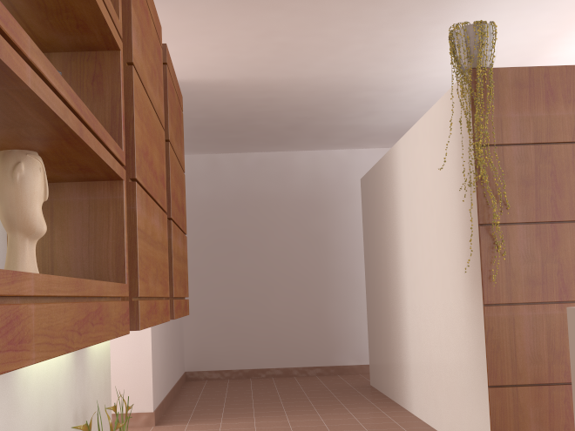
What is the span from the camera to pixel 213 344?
331 inches

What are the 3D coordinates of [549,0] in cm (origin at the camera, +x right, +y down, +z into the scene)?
(148, -122, 449)

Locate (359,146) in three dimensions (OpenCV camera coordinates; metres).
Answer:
(0.79, -0.76, 8.61)

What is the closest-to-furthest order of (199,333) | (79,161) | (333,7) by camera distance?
(79,161) < (333,7) < (199,333)

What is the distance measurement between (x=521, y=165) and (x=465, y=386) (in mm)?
1229

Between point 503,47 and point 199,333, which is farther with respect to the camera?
point 199,333

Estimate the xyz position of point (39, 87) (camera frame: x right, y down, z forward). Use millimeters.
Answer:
(-372, -192, 1149)

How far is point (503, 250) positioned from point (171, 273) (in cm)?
170

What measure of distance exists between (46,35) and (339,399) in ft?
16.8

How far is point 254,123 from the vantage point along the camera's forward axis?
7.22 metres

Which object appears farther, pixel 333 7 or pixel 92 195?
pixel 333 7

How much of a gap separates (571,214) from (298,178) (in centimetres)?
492

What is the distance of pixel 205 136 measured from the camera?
25.2 ft

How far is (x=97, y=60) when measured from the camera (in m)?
1.99

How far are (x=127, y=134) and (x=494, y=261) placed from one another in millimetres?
2274

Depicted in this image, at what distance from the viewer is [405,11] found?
4.55 m

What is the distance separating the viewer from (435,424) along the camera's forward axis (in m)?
4.93

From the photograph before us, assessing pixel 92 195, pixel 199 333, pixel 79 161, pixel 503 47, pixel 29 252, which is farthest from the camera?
pixel 199 333

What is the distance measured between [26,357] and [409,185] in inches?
183

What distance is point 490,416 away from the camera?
12.5ft

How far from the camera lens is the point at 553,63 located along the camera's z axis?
5744 mm

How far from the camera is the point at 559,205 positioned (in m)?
3.94

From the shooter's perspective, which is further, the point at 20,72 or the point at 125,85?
the point at 125,85
